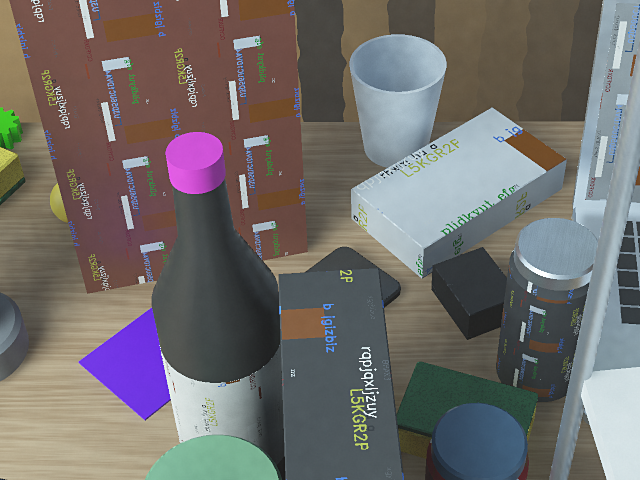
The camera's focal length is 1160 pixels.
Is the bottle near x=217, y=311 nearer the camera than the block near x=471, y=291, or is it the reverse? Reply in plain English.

Of the two, the bottle near x=217, y=311 and the block near x=471, y=291, the one nearest the camera is the bottle.

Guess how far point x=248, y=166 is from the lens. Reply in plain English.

The picture puts point x=248, y=166 at a depth of 88.4 cm.

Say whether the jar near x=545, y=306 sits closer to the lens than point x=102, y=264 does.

Yes.

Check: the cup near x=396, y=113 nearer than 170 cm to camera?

Yes.

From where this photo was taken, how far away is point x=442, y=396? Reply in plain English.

Point x=442, y=396 has a depth from the camera of 81.9 cm.

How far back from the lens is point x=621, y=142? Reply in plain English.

From the viewpoint of this photo, point x=621, y=142 is 47.9 cm away.

